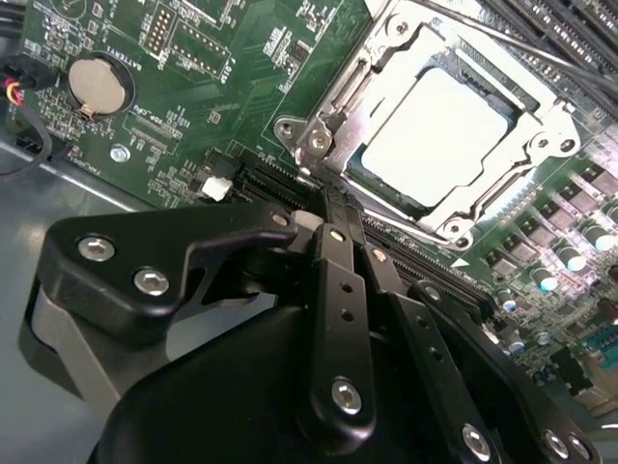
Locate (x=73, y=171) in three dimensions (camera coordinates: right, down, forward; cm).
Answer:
(-9.8, -2.5, 15.9)

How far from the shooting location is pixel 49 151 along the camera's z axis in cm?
14.0

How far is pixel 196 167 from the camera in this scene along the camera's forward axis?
159 mm

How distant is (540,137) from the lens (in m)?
0.140

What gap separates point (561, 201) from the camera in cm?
15.9

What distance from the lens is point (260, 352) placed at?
0.072 m

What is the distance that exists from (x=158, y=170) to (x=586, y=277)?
0.203 meters

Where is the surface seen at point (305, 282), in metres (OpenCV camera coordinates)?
(0.000, 0.014, 0.100)

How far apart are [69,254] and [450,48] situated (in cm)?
12.6

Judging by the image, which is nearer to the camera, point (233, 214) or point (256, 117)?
point (233, 214)

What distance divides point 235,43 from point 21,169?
8.8 centimetres

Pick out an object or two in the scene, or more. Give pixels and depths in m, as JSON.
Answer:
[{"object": "thin metal lever", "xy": [400, 224], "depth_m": 0.168}, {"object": "cpu cover", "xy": [541, 130], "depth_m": 0.140}, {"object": "coin battery", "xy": [97, 82], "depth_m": 0.136}]

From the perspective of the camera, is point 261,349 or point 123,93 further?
point 123,93

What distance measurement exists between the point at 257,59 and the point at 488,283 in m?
0.147

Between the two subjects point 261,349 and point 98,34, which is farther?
point 98,34

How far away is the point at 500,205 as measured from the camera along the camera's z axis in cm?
16.3

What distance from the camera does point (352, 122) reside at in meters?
0.139

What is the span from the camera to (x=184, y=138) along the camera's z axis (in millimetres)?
153
